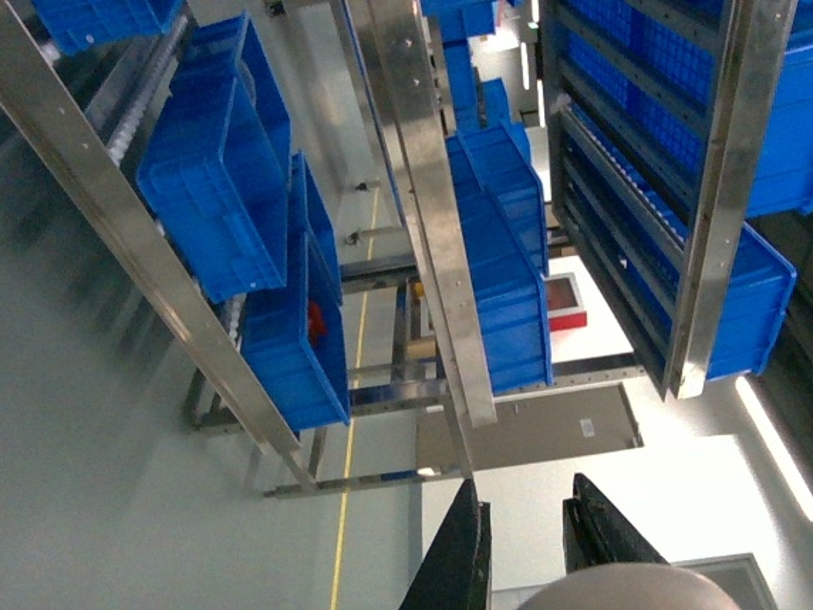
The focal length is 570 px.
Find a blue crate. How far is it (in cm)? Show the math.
Position in the image: (80, 24)
Edge pixels: (47, 27), (169, 27)
Span in the image = 169 − 47 = 122 px
Actual span ≈ 17.8 cm
Distance = focal length × actual span / span in the image = 570 × 17.8 / 122 = 83.2 cm
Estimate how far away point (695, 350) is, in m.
1.38
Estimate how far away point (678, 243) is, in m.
1.31
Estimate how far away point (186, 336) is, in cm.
120.2
